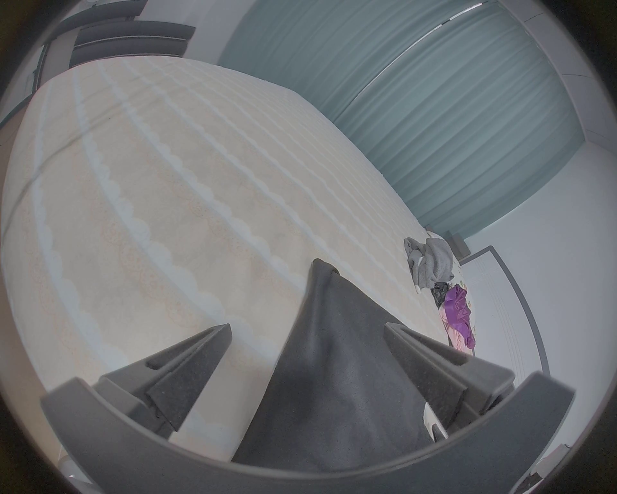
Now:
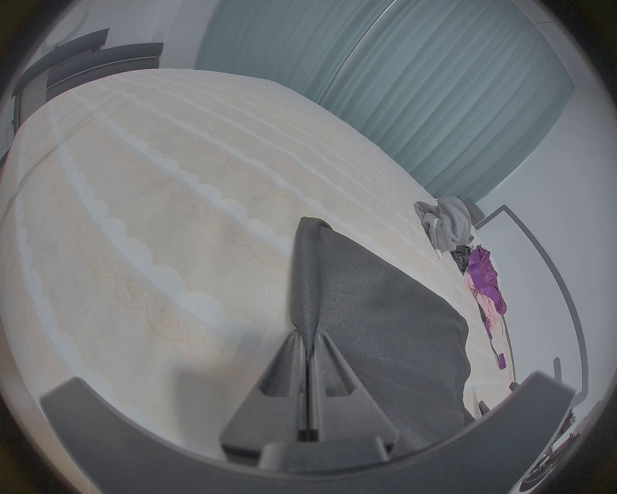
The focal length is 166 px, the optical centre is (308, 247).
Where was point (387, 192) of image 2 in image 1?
[382, 228]
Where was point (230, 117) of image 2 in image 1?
[256, 139]
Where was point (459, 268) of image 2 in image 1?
[435, 302]
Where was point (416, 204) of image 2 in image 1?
[406, 240]
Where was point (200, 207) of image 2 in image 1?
[234, 241]
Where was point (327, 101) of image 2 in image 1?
[342, 120]
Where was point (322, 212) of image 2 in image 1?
[326, 251]
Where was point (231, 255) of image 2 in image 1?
[258, 287]
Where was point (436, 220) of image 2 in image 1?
[420, 258]
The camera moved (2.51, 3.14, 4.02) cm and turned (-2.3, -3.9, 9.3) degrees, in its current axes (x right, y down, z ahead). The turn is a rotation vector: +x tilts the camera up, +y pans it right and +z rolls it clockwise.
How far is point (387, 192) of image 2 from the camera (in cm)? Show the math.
Match in image 1: (382, 228)
Lens distortion: too large to triangulate
Depth by eye: about 37.5 cm
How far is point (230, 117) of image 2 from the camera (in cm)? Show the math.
Match in image 1: (256, 139)
Lens distortion: too large to triangulate
Depth by eye: about 22.6 cm
